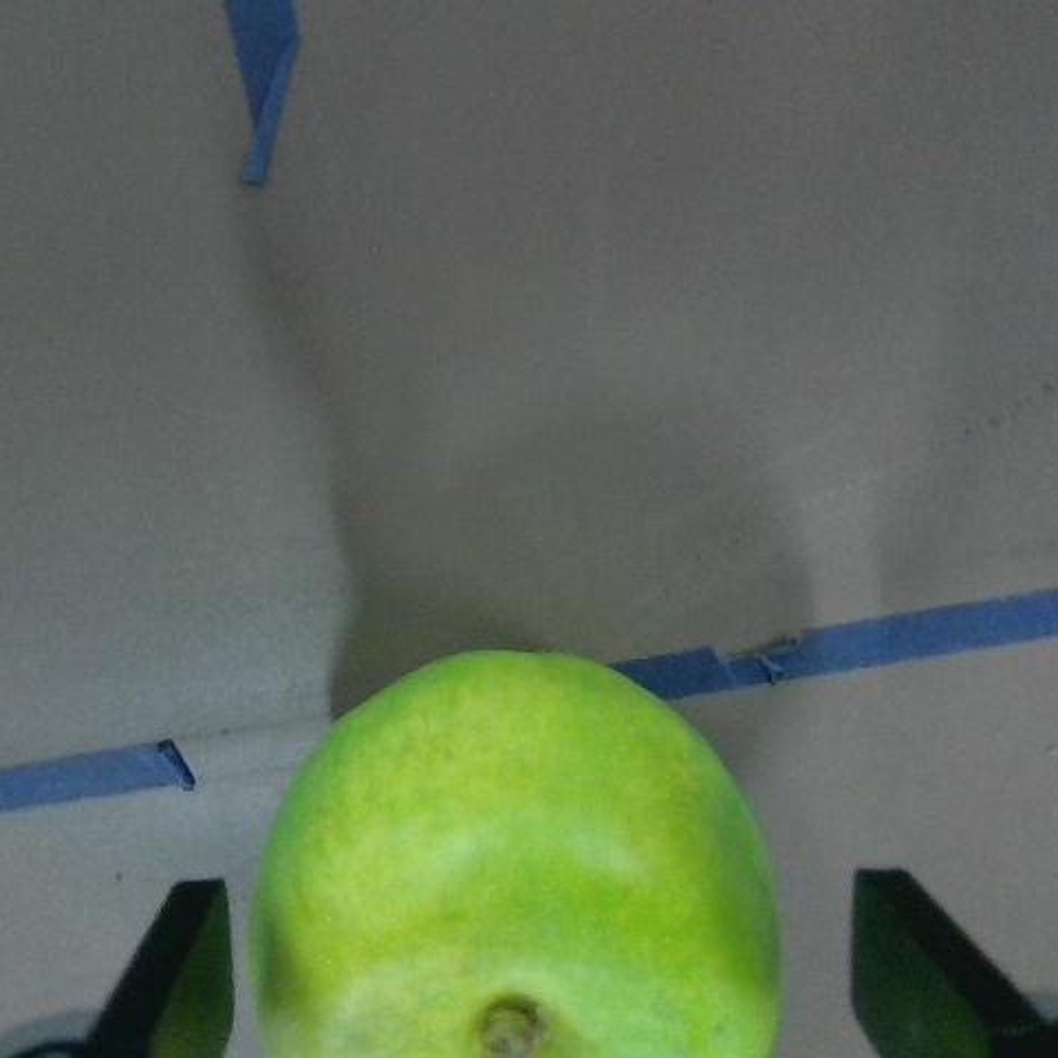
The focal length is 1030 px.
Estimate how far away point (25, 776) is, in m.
0.199
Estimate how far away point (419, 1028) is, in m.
0.136
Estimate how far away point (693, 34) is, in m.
0.150
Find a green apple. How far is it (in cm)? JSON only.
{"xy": [514, 865], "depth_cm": 13.2}
